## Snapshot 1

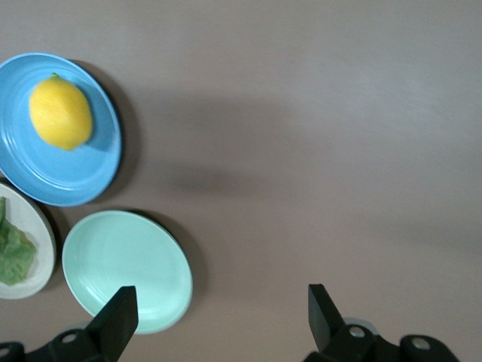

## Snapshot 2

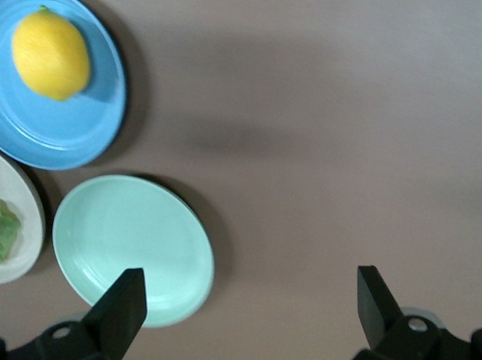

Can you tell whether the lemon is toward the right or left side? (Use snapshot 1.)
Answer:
Left
